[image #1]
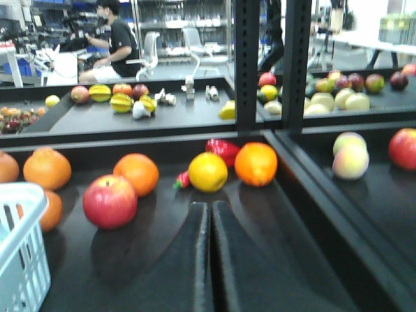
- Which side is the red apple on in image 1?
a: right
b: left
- b
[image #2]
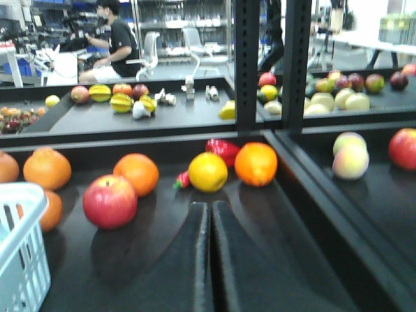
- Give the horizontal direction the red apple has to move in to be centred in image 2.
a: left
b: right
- b
